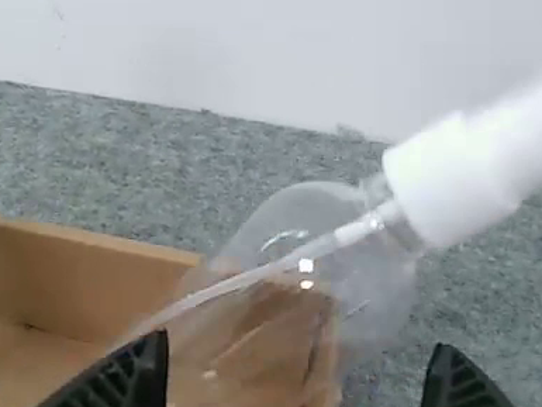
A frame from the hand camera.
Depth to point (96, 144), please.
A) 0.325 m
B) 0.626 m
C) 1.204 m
A
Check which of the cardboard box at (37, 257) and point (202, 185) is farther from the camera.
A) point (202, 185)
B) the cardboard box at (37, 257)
A
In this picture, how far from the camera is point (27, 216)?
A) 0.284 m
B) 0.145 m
A
